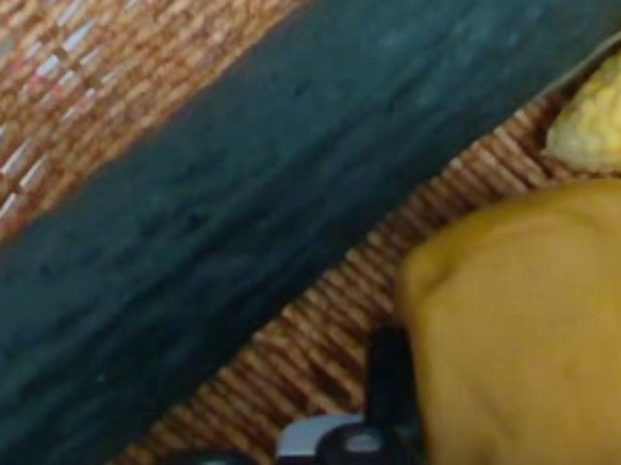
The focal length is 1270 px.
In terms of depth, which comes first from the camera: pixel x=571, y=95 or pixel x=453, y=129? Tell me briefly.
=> It looks like pixel x=453, y=129 is nearer.
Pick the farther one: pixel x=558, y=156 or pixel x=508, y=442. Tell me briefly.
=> Pixel x=558, y=156 lies farther out.
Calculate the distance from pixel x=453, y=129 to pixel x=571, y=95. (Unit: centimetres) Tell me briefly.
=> 4.8 cm
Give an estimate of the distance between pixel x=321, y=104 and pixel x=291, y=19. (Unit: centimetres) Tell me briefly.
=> The distance is about 2.1 cm.
